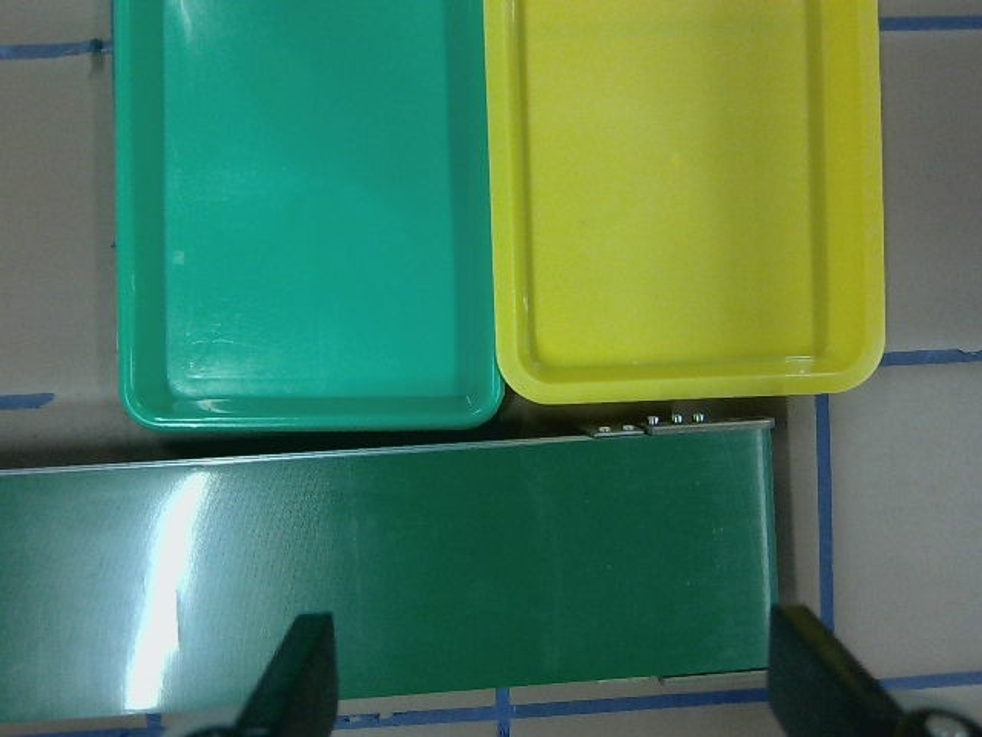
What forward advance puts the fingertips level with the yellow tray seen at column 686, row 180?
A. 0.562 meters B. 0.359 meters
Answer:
B
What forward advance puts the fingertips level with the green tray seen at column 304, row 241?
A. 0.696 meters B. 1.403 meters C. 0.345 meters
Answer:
C
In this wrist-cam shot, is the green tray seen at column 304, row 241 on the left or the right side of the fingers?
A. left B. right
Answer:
A
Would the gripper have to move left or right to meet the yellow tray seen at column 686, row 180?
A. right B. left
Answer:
A
